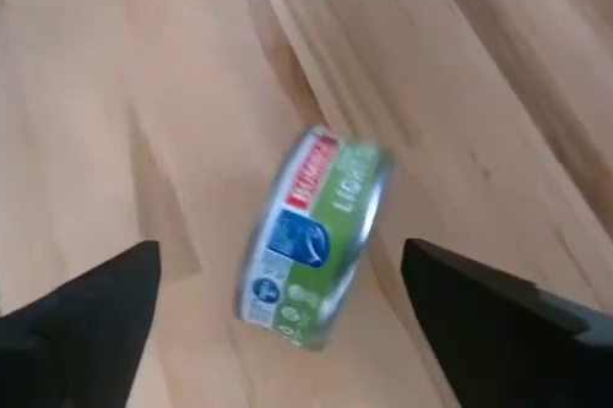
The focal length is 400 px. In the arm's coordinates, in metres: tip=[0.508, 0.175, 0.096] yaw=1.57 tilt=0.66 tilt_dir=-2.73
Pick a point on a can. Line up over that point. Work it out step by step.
Can: pixel (313, 228)
Where the gripper would land: (297, 260)
Gap right in the picture ≈ 0.005 m
Gap up in the picture ≈ 0.009 m
Picture right, in the arm's axes = (cos(yaw), sin(yaw)) = (cos(1.57), sin(1.57)) = (0.001, 1.000)
Picture up, in the arm's axes = (-sin(yaw), cos(yaw)) = (-1.000, 0.001)
Move = gap right · picture right + gap up · picture up = 0.005 · (0.001, 1.000) + 0.009 · (-1.000, 0.001) = (-0.009, 0.005) m
Target = tip + move = (0.508, 0.175) + (-0.009, 0.005) = (0.499, 0.180) m
Length of the move = √((-0.009)² + 0.005²) = 0.010 m
Lined up before moving (within 0.02 m)? 0.010 < 0.02, so yes
